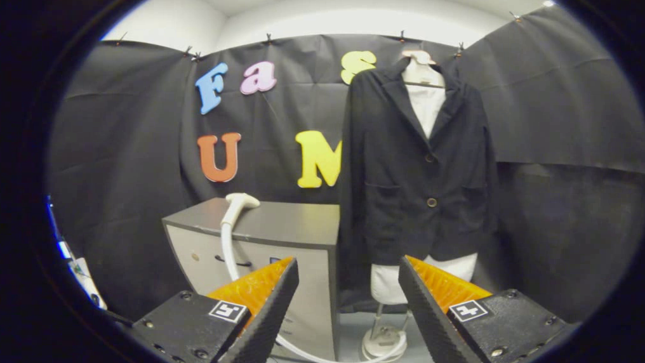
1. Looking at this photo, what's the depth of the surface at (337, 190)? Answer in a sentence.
The distance between the lens and the surface at (337, 190) is 40.0 in.
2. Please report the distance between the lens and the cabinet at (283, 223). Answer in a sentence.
In camera coordinates, the cabinet at (283, 223) has a depth of 21.3 in.
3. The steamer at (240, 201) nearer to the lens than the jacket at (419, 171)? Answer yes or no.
No.
